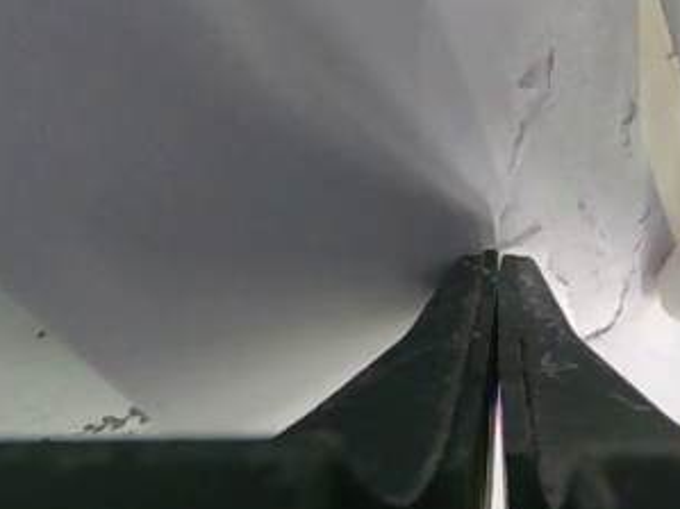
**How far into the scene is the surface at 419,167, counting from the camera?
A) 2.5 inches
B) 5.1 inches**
B

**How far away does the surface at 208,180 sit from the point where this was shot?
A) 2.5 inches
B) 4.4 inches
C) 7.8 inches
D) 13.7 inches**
B

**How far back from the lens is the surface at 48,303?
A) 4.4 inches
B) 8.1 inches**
A

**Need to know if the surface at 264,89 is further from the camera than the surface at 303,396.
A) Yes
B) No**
B

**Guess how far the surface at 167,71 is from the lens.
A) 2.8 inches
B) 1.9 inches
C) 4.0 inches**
C

